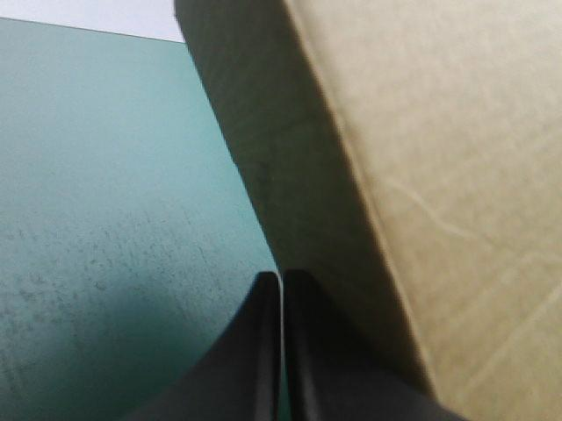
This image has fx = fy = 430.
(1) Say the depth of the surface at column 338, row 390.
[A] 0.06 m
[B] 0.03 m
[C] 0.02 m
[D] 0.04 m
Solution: A
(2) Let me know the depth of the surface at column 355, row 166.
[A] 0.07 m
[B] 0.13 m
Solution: A
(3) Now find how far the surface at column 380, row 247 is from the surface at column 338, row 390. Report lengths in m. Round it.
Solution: 0.02 m
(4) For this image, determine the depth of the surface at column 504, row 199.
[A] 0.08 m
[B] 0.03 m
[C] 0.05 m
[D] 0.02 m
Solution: A
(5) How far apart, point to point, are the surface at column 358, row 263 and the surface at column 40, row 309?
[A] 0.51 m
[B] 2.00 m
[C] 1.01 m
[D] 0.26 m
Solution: D
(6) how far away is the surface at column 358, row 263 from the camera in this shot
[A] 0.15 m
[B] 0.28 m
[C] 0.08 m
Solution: C
